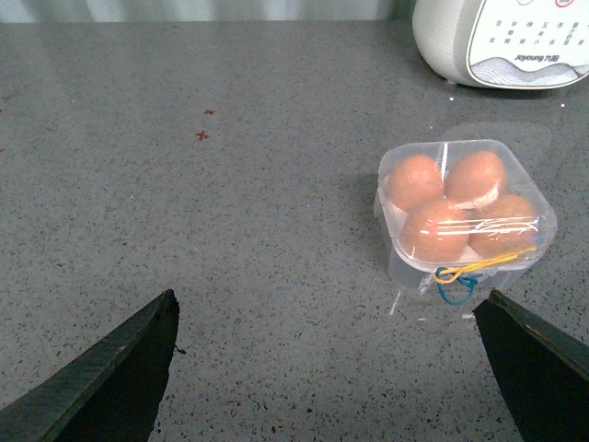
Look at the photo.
Prompt: Tell me whether point (x=306, y=189) is closer to the camera than point (x=285, y=365).
[A] Yes [B] No
Response: [B] No

Prompt: Tell which is farther away: point (x=101, y=128) or point (x=398, y=355).
[A] point (x=398, y=355) [B] point (x=101, y=128)
Response: [B] point (x=101, y=128)

Prompt: If I drew a straight line from point (x=138, y=24) to point (x=282, y=17), how long would it be?
[A] 24.5 centimetres [B] 14.6 centimetres
Response: [A] 24.5 centimetres

Prompt: Point (x=480, y=268) is how far from the camera?
[A] 43.0 centimetres [B] 22.9 centimetres
Response: [B] 22.9 centimetres

Prompt: If I'm looking through this camera, how far away is point (x=138, y=24)?
[A] 61.9 centimetres [B] 38.7 centimetres [C] 24.2 centimetres
Response: [A] 61.9 centimetres

Prompt: What's the spatial distance between point (x=101, y=128) and point (x=306, y=189)?
[A] 40.9 centimetres [B] 14.5 centimetres [C] 24.4 centimetres
Response: [C] 24.4 centimetres

